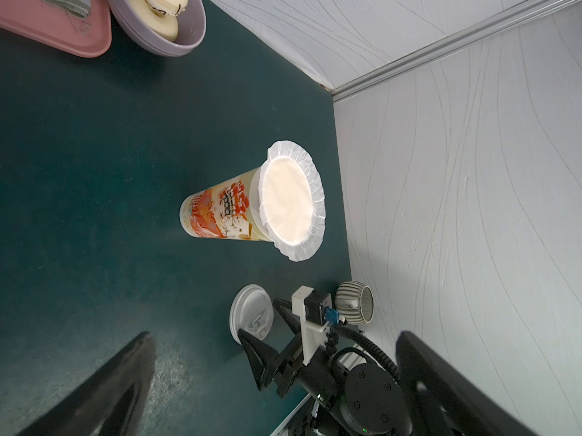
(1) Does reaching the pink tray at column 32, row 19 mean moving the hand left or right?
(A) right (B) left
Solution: B
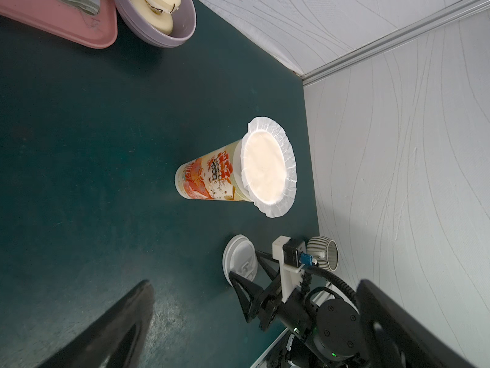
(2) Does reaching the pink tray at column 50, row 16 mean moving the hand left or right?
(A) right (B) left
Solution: B
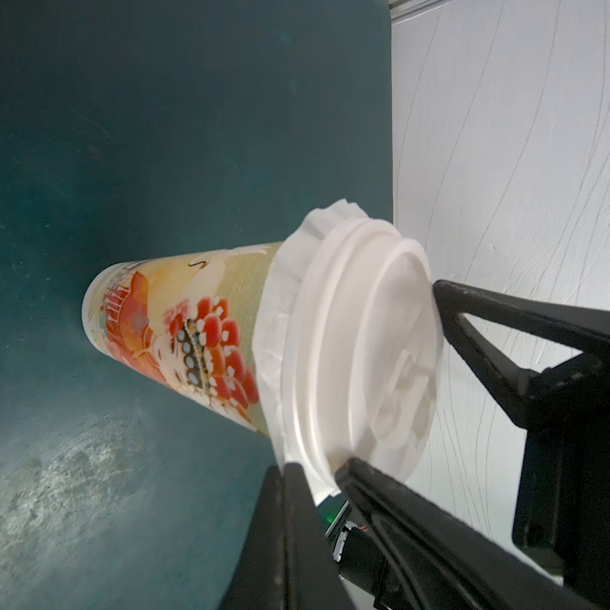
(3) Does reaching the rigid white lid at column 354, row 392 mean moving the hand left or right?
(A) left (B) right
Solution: B
